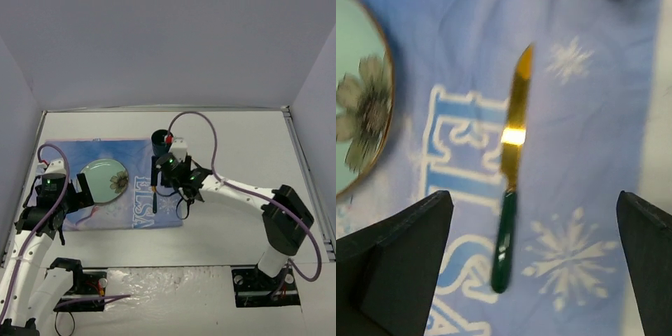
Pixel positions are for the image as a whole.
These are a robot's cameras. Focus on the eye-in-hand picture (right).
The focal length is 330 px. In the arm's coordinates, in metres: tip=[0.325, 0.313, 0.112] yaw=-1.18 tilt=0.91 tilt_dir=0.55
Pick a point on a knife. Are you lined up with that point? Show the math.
Knife: pixel (510, 172)
Spot straight below the gripper: (561, 184)
Error right in the picture ≈ -0.040 m
Error up in the picture ≈ 0.010 m
Picture right, in the arm's axes = (cos(yaw), sin(yaw)) = (cos(-1.18), sin(-1.18)) = (0.381, -0.925)
Picture up, in the arm's axes = (-sin(yaw), cos(yaw)) = (0.925, 0.381)
Move = error right × picture right + error up × picture up = -0.040 × (0.381, -0.925) + 0.010 × (0.925, 0.381) = (-0.006, 0.041) m
Target = tip + move = (0.325, 0.313) + (-0.006, 0.041) = (0.319, 0.354) m
Distance to move = √((-0.006)² + 0.041²) = 0.041 m
Lined up (within 0.02 m)? 0.041 ≥ 0.02, so no
